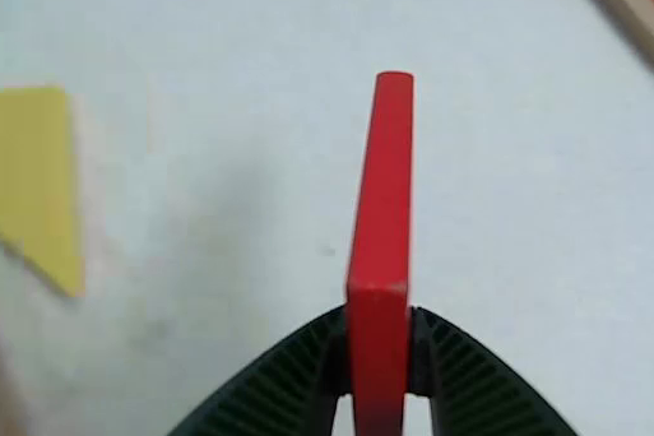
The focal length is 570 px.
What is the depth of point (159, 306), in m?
0.184
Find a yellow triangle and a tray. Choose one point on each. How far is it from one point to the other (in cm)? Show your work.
Yellow triangle: pixel (36, 180), depth ≈ 18.1 cm
Tray: pixel (645, 40), depth ≈ 20.8 cm
Offset across the image ≈ 20.9 cm
Depth offset = 20.8 - 18.1 = 2.7 cm
Total distance = √(offset across the image² + depth offset²) = √(20.9² + 2.7²) = 21.1 cm
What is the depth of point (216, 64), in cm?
19.8
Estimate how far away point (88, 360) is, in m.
0.181
